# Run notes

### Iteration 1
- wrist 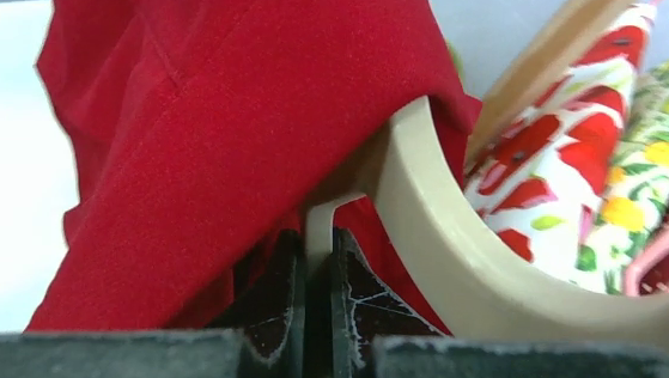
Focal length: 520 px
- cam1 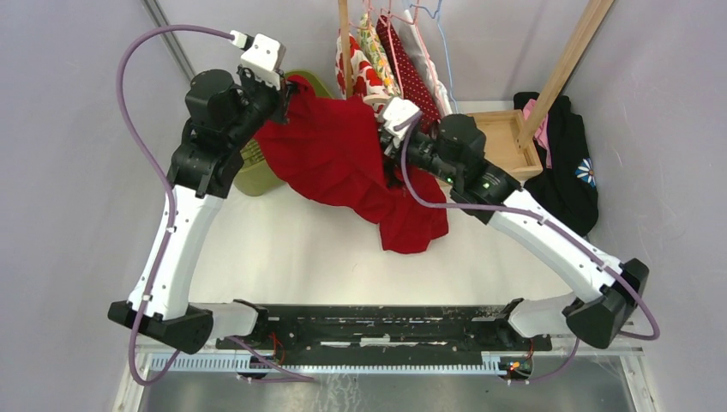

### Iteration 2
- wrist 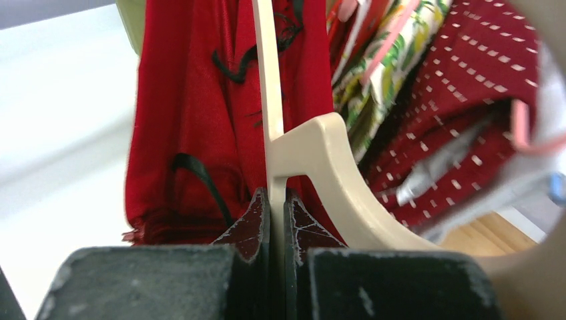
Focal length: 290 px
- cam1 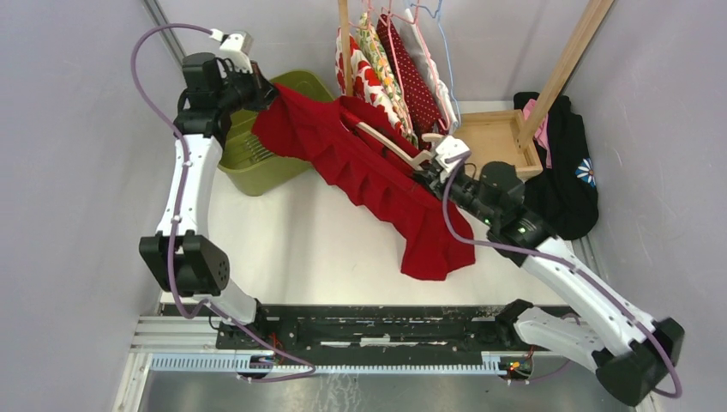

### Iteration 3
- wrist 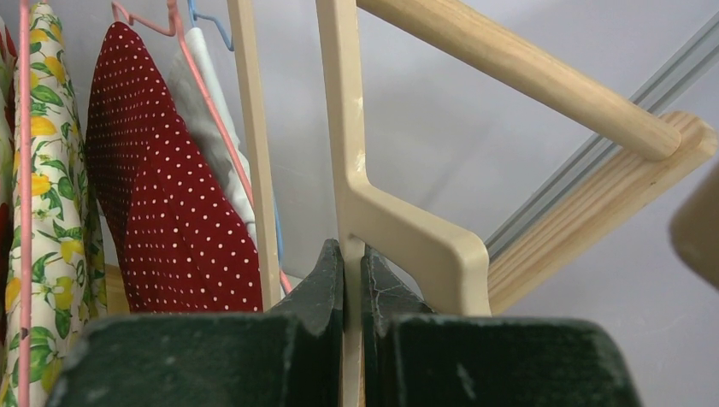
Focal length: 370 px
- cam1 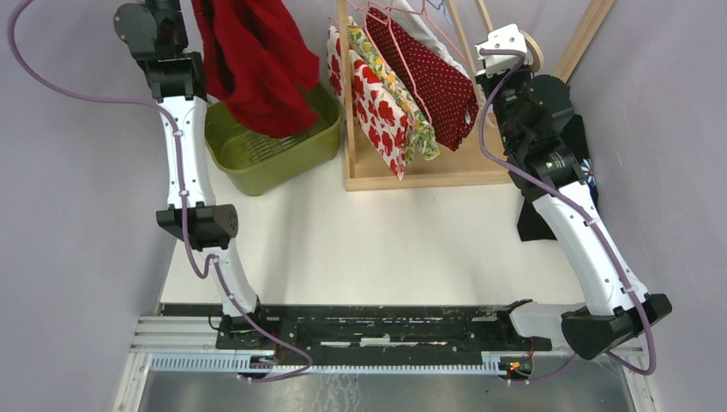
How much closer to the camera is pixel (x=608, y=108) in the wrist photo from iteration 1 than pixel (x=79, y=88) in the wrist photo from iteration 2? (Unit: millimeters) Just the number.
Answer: 231
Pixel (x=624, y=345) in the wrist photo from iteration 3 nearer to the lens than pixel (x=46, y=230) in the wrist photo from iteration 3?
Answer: No.
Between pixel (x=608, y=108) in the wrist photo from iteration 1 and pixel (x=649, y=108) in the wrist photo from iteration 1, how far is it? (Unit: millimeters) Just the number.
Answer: 56
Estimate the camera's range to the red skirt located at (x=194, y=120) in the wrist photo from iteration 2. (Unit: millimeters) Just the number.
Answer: 183
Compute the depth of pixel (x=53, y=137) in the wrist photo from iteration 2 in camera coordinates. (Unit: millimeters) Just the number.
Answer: 452
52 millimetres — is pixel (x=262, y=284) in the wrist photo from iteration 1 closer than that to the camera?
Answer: No.
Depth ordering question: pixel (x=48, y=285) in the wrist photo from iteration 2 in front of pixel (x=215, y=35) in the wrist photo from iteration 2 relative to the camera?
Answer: No.
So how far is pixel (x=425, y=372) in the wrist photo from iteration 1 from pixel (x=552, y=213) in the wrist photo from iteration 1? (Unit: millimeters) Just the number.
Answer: 208
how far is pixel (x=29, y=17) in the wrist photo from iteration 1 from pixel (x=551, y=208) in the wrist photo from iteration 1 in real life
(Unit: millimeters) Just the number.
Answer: 660
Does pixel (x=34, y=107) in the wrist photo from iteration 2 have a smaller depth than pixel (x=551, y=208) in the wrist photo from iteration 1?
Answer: No.
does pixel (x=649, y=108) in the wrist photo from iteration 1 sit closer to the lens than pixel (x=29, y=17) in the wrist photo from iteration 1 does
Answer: Yes.
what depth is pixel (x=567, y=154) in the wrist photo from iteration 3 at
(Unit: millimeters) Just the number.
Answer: 568
